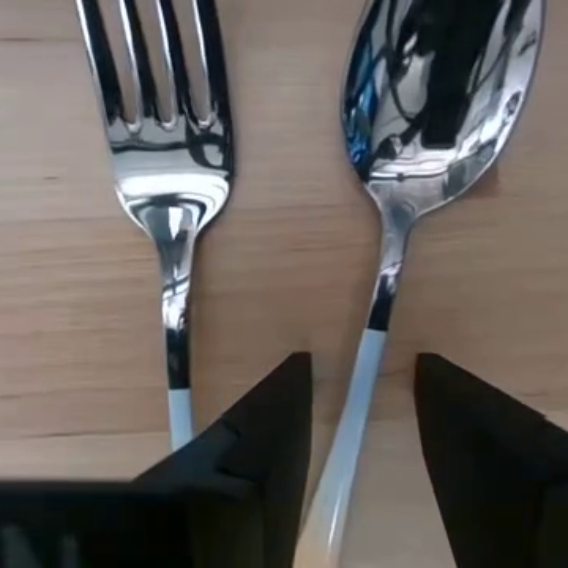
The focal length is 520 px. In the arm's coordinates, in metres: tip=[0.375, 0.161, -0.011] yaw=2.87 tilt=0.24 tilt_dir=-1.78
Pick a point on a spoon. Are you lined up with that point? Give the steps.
Spoon: pixel (444, 52)
Spot straight below the gripper: (369, 372)
Error right in the image ≈ 0.012 m
Error up in the image ≈ 0.064 m
Image right, in the arm's axes = (cos(yaw), sin(yaw)) = (cos(2.87), sin(2.87)) = (-0.963, 0.268)
Image up, in the arm's axes = (-sin(yaw), cos(yaw)) = (-0.268, -0.963)
Move = error right * image right + error up * image up = 0.012 * (-0.963, 0.268) + 0.064 * (-0.268, -0.963) = (-0.029, -0.058) m
Goal = tip + move = (0.375, 0.161) + (-0.029, -0.058) = (0.346, 0.103) m
Distance to move = sqrt((-0.029)^2 + (-0.058)^2) = 0.065 m
Lined up (within 0.02 m)? 0.065 >= 0.02, so no
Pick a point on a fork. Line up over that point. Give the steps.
Fork: pixel (171, 144)
Spot straight below the gripper: (369, 372)
Error right in the image ≈ -0.040 m
Error up in the image ≈ 0.047 m
Image right, in the arm's axes = (cos(yaw), sin(yaw)) = (cos(2.87), sin(2.87)) = (-0.963, 0.268)
Image up, in the arm's axes = (-sin(yaw), cos(yaw)) = (-0.268, -0.963)
Move = error right * image right + error up * image up = -0.040 * (-0.963, 0.268) + 0.047 * (-0.268, -0.963) = (0.026, -0.056) m
Goal = tip + move = (0.375, 0.161) + (0.026, -0.056) = (0.401, 0.105) m
Distance to move = sqrt(0.026^2 + (-0.056)^2) = 0.062 m
Lined up before the move (within 0.02 m)? 0.062 >= 0.02, so no
